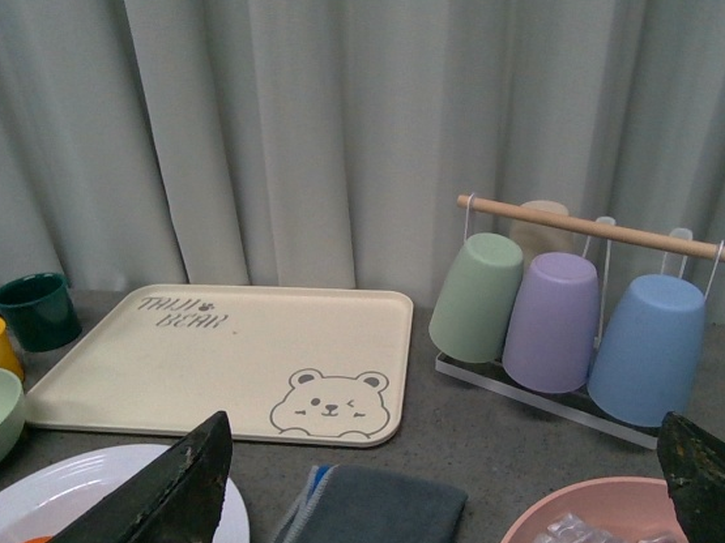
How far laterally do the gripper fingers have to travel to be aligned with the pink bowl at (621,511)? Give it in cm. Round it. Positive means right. 13
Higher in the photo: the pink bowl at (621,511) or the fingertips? The fingertips.
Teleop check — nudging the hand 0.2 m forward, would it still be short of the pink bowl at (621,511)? No.
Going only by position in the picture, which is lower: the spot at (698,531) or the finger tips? The spot at (698,531).
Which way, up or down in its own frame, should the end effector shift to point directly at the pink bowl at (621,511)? down
